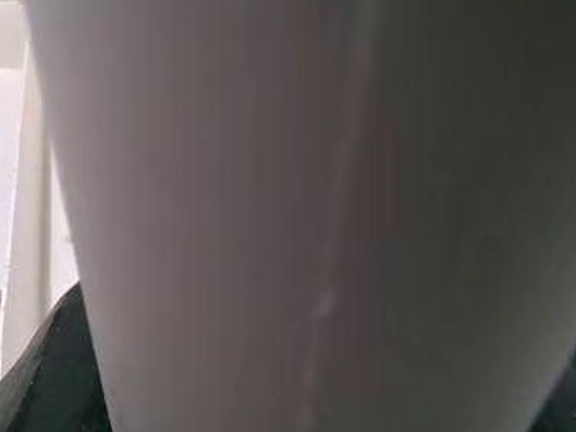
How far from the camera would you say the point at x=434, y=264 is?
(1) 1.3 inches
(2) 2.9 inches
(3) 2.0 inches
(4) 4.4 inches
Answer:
3
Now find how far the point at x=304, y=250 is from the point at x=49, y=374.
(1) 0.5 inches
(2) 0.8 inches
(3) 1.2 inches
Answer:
3
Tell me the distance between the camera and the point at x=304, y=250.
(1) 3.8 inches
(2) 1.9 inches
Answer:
2
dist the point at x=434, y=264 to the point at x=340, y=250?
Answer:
0.3 inches
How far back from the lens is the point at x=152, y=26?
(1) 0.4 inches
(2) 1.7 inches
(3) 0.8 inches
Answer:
2
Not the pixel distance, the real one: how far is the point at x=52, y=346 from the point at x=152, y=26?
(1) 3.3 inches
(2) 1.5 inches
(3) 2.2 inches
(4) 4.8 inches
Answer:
2
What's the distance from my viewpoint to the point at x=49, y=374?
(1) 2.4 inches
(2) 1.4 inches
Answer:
1
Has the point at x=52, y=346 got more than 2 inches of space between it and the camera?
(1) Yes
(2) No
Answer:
1
